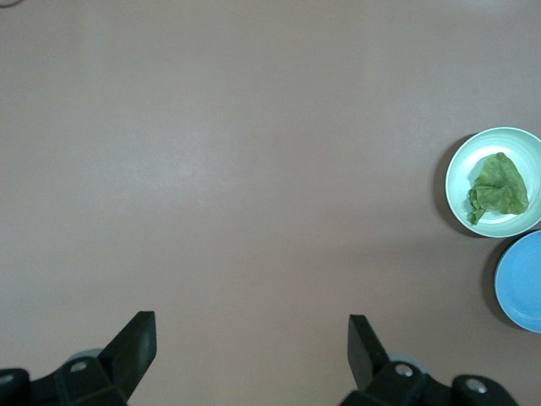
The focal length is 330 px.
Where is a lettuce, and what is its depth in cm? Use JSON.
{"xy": [499, 187], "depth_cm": 58.6}
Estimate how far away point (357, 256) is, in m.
0.62
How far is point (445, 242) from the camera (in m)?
0.62
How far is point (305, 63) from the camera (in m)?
0.59
